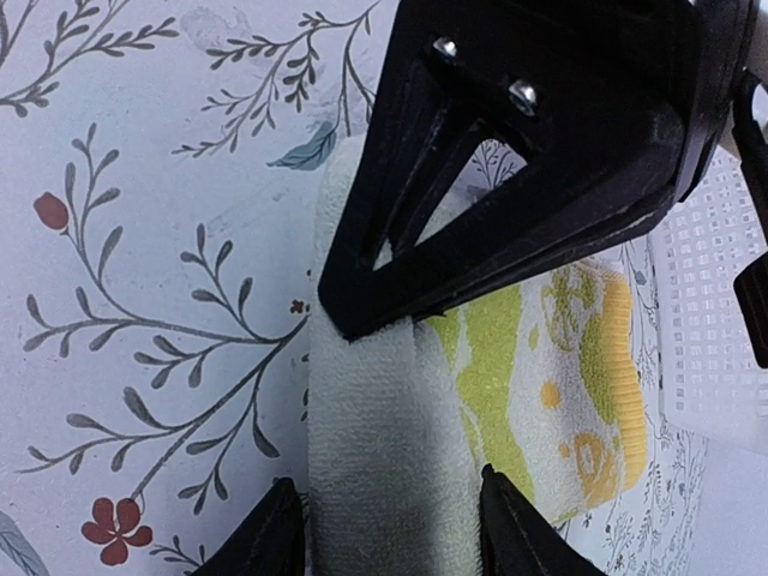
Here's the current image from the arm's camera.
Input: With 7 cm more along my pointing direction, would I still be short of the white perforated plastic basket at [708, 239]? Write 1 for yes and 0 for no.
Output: 1
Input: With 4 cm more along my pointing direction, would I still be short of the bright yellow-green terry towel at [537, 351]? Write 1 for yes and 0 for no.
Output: 1
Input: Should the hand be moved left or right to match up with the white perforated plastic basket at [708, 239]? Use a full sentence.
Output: To bring the tool in line with the white perforated plastic basket at [708, 239], nudge it right.
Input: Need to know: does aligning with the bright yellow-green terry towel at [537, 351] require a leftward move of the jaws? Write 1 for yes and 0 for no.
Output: 0
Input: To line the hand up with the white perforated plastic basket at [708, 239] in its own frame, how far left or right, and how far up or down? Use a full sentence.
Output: The in-plane displacement from the gripper axis to the white perforated plastic basket at [708, 239] amounts to 22.3 cm to the right and 2.2 cm up.
